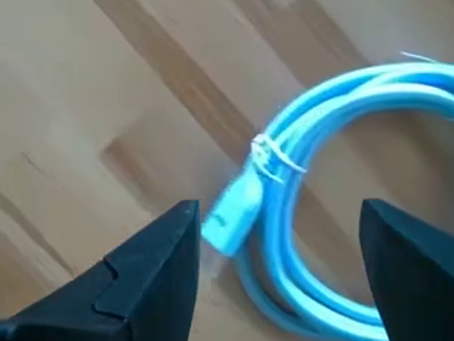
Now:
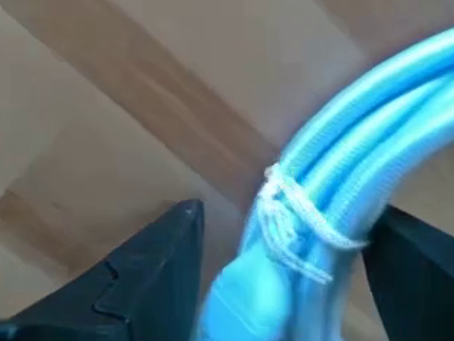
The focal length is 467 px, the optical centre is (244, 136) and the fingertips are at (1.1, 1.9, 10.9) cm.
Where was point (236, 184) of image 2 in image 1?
[236, 151]
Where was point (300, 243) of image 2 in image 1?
[272, 166]
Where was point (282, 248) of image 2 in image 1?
[262, 168]
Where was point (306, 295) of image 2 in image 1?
[272, 196]
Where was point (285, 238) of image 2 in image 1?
[264, 163]
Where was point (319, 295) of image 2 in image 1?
[279, 194]
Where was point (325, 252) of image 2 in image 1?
[284, 170]
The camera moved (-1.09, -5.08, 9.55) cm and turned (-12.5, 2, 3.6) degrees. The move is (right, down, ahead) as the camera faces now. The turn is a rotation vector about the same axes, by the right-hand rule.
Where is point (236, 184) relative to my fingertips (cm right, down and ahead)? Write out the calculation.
Match in image 1: (236, 151)
Lens distortion: small
Corrected for the turn = (236, 151) rotated by (12.5, -2, -3.6) degrees = (217, 49)
Disparity in y = 49 − 184 = -135 px
Pixels from centre = 49 − 136 = -87 px
Depth = (focal length × move down − pixels from centre × move ahead) ÷ disparity = (467 × (-5.08) − (-87) × 9.55) ÷ (-135) = (-2372.36 − (-830.85)) ÷ (-135) = -1541.51 ÷ (-135) = 11.4 cm
Right of the camera = (x − centre x) × depth ÷ focal length = (236 − 244) × 11.4 ÷ 467 = -0.2 cm
Down from the camera = (y − centre y) × depth ÷ focal length = (184 − 136) × 11.4 ÷ 467 = 1.2 cm
Offset = (right, down, depth) − fingertips = (-0.2, 1.2, 11.4) − (1.1, 1.9, 10.9) = (-1.3, -0.7, 0.5) cm
Would the fingertips close on that exact spot? maybe
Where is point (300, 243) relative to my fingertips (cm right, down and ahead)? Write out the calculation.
Match in image 1: (272, 166)
Lens distortion: small
Corrected for the turn = (272, 166) rotated by (12.5, -2, -3.6) degrees = (254, 62)
Disparity in y = 62 − 243 = -181 px
Pixels from centre = 62 − 136 = -74 px
Depth = (focal length × move down − pixels from centre × move ahead) ÷ disparity = (467 × (-5.08) − (-74) × 9.55) ÷ (-181) = (-2372.36 − (-706.7)) ÷ (-181) = -1665.66 ÷ (-181) = 9.2 cm
Right of the camera = (x − centre x) × depth ÷ focal length = (300 − 244) × 9.2 ÷ 467 = 1.1 cm
Down from the camera = (y − centre y) × depth ÷ focal length = (243 − 136) × 9.2 ÷ 467 = 2.1 cm
Offset = (right, down, depth) − fingertips = (1.1, 2.1, 9.2) − (1.1, 1.9, 10.9) = (0.0, 0.2, -1.7) cm
Would the fingertips close on that exact spot? yes
